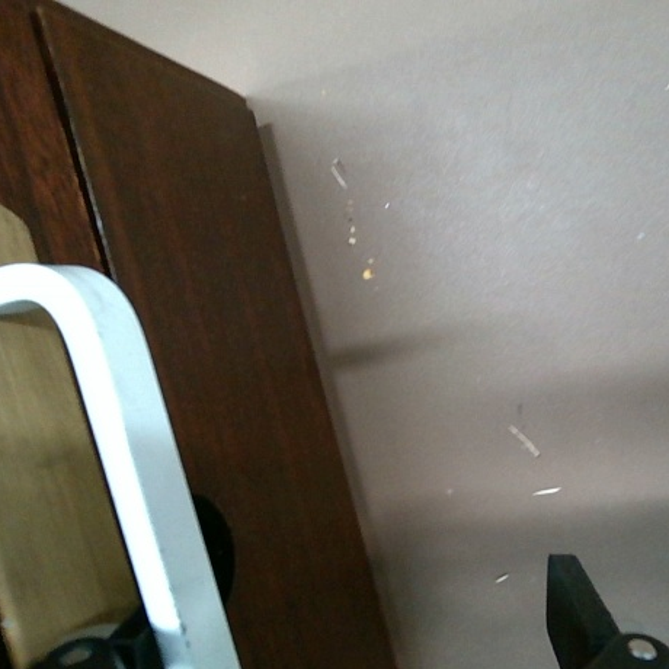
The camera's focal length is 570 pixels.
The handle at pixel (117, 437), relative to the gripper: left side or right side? Left
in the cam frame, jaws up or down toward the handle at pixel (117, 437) Up
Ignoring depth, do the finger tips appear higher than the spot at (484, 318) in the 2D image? No
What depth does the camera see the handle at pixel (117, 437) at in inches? 4.5 inches
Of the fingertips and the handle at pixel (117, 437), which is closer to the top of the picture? The handle at pixel (117, 437)
